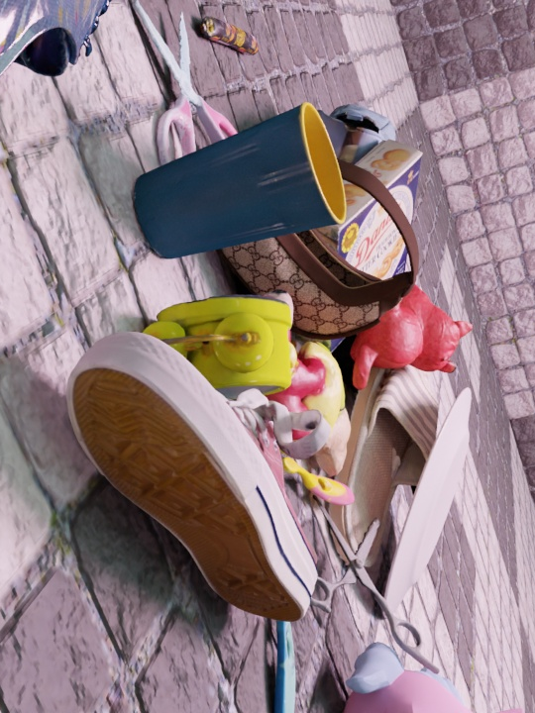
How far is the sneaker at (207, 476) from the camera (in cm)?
49.3
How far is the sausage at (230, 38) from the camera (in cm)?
84.8
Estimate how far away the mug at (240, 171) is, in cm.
58.2
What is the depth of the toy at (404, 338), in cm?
86.5
